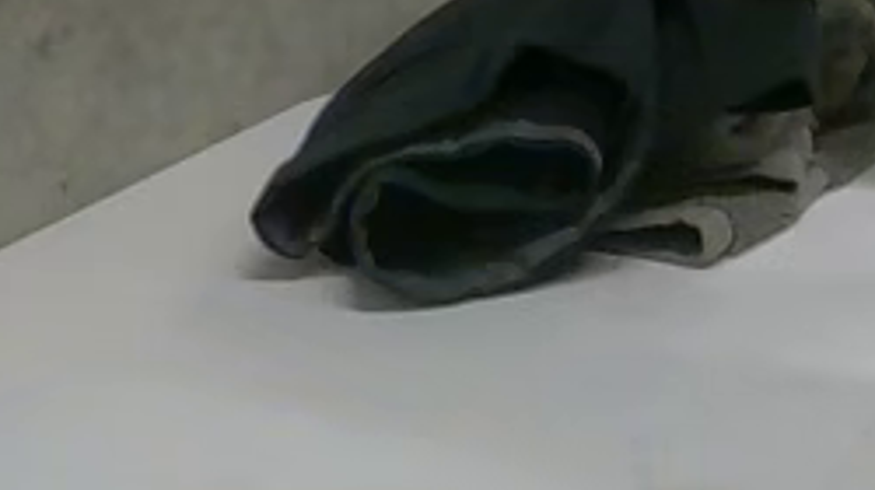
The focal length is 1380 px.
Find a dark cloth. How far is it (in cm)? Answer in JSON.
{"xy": [477, 155], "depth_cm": 62.7}
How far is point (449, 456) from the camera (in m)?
0.496
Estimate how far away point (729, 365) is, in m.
0.523
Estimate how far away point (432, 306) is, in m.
0.628
